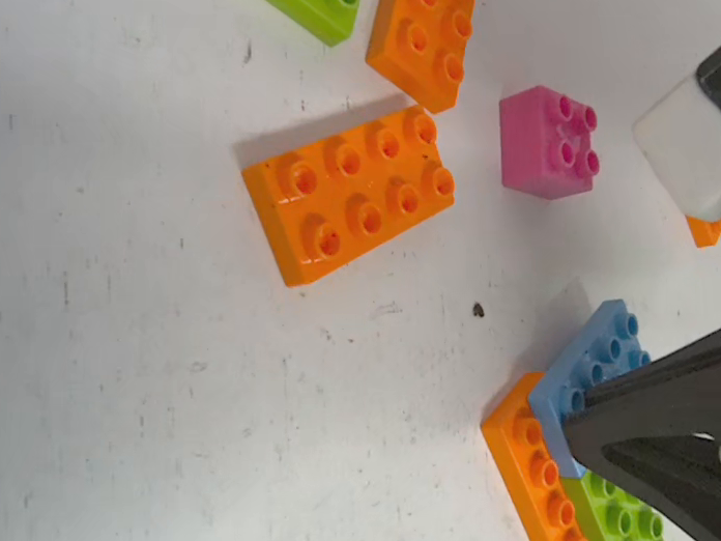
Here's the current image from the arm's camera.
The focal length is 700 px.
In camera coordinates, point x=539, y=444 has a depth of 24 cm.
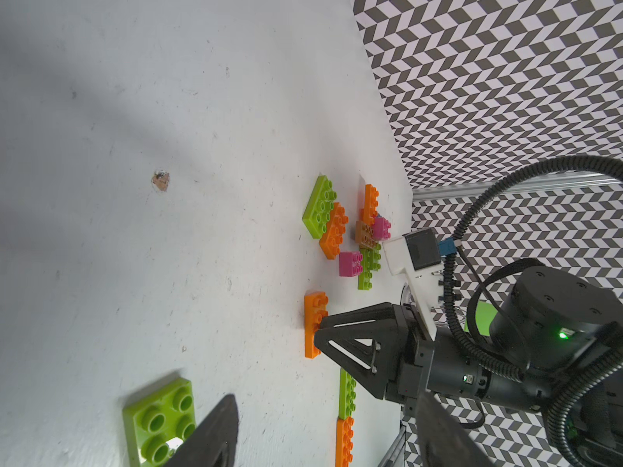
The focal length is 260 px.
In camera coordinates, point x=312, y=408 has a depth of 29 cm.
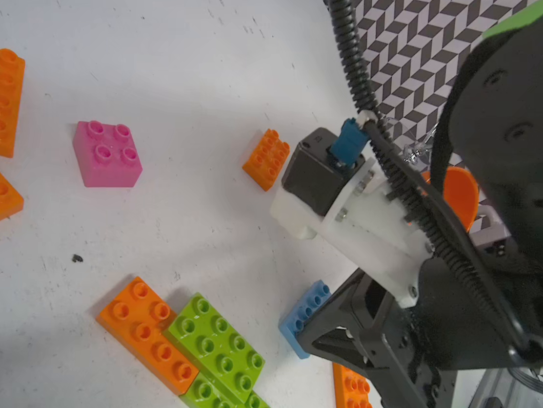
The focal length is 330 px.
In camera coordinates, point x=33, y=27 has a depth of 23 cm.
